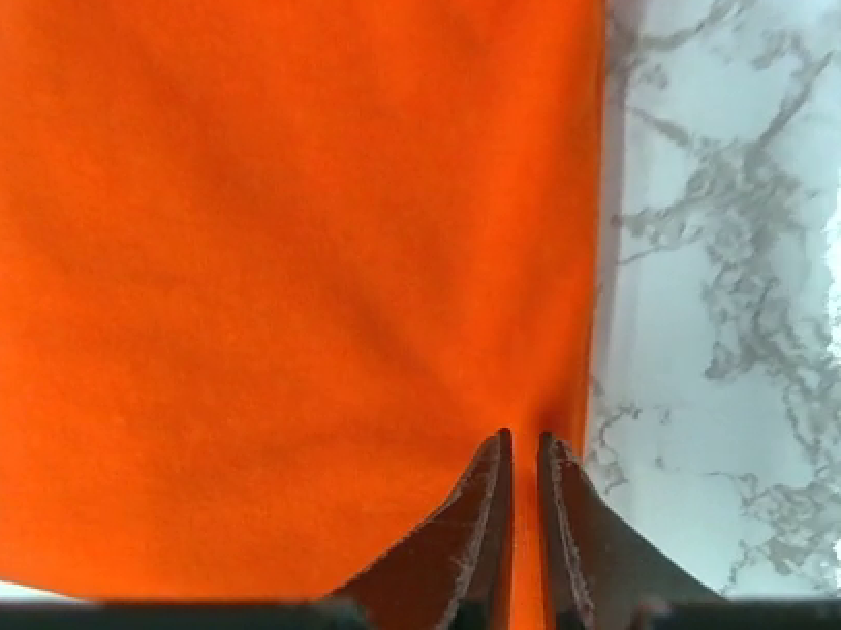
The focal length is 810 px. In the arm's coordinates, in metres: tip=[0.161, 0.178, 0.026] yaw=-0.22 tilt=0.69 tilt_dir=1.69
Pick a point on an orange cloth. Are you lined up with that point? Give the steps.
Orange cloth: at (238, 118)
Where the gripper would land if lowered vertically: (542, 433)
Offset right in the image ≈ -0.058 m
Offset up in the image ≈ 0.061 m
Image right, in the arm's axes = (cos(yaw), sin(yaw)) = (cos(-0.22), sin(-0.22)) = (0.976, -0.218)
Image up, in the arm's axes = (-sin(yaw), cos(yaw)) = (0.218, 0.976)
Move = offset right × image right + offset up × image up = -0.058 × (0.976, -0.218) + 0.061 × (0.218, 0.976) = (-0.043, 0.072) m
New position = tip + move = (0.161, 0.178) + (-0.043, 0.072) = (0.118, 0.250) m
Length of the move = √((-0.043)² + 0.072²) = 0.084 m
Lined up (within 0.02 m)? 0.084 ≥ 0.02, so no
